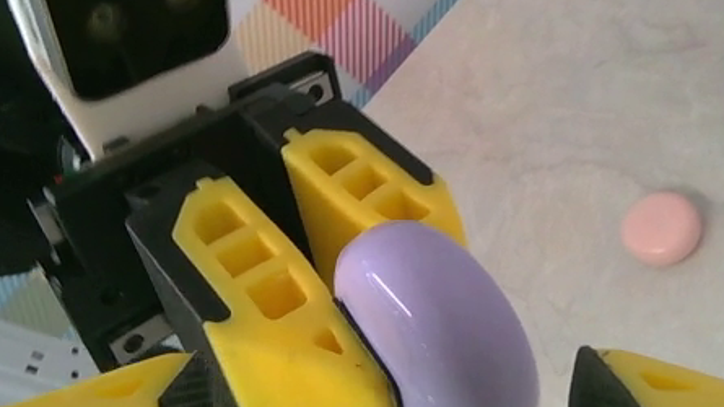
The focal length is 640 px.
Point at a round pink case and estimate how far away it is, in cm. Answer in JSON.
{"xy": [662, 230], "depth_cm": 40.0}
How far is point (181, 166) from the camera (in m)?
0.159
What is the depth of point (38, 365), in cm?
49.5
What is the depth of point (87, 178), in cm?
15.5
